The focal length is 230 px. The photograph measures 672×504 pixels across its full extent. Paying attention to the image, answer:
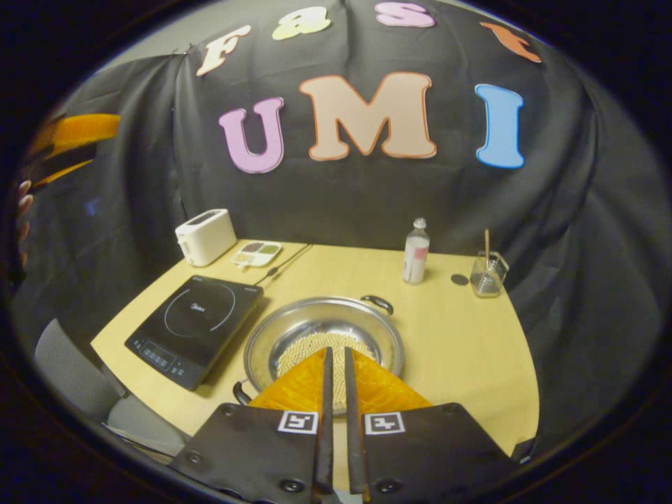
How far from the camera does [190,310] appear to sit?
44.8cm

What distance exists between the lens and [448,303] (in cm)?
49.4

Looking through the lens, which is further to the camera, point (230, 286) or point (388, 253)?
point (388, 253)

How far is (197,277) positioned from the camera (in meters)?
0.567

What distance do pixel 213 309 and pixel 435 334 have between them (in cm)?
50.5

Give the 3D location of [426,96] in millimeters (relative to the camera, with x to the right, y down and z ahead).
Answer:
(244, -490, 438)

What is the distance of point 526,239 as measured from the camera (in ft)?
1.835

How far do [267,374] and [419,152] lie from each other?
0.698 m

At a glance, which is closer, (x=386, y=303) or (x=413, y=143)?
(x=386, y=303)

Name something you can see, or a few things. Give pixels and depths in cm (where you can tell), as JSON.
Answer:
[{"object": "shallow steel pot", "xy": [320, 325], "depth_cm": 45.2}, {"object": "stick", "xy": [487, 245], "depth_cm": 51.8}, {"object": "bottle", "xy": [414, 260], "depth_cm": 55.3}, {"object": "white toaster", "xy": [205, 236], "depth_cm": 68.6}, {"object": "black induction cooktop", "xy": [196, 327], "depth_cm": 40.2}, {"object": "grey chair", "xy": [72, 368]}]

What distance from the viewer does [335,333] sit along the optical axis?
1.451 feet

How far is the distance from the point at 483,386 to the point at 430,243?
531 mm

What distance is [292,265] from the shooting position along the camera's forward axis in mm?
724

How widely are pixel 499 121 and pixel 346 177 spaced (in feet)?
1.726

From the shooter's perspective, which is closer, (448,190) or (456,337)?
(456,337)

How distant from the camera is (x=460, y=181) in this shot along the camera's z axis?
553 millimetres

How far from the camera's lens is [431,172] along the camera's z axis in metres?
0.566

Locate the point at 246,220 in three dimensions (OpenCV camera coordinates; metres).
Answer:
(-0.353, -0.141, 0.833)
